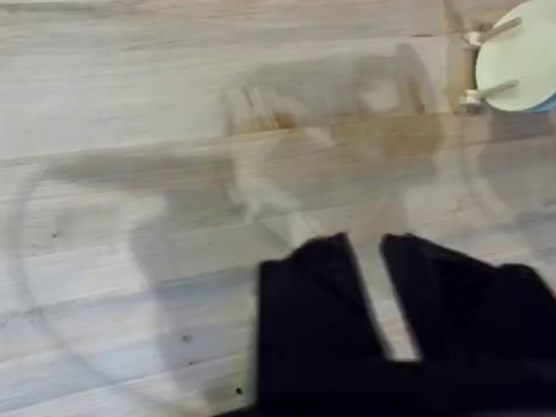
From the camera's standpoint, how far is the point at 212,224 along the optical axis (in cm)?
43.4

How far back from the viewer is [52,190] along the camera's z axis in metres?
0.39

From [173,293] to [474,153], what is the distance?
0.39 m

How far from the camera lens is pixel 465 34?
516 millimetres

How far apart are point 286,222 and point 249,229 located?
0.137 feet

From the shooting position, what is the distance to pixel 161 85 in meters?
0.42

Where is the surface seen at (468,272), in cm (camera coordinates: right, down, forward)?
(7.4, 2.5, 16.5)

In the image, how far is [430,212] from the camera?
0.51 m

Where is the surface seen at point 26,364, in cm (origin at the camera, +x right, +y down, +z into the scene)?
(-23.6, 14.6, 38.8)

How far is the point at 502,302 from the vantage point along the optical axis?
14.7cm

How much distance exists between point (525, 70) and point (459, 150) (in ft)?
0.35

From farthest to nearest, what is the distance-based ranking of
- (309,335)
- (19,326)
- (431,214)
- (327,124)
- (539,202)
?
(539,202) → (431,214) → (327,124) → (19,326) → (309,335)

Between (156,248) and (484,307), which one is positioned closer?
(484,307)

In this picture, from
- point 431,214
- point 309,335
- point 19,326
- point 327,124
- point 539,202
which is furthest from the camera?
point 539,202

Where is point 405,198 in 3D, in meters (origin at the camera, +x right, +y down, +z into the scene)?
(0.150, -0.011, 0.499)

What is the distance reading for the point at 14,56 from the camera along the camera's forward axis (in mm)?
378

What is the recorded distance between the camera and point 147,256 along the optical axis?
1.368 feet

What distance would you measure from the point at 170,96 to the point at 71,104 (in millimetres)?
92

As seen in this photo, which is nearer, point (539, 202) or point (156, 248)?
point (156, 248)

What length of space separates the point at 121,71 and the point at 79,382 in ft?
0.99

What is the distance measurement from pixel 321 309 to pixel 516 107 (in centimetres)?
42.7

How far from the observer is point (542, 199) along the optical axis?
558 millimetres

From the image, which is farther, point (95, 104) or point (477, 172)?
point (477, 172)
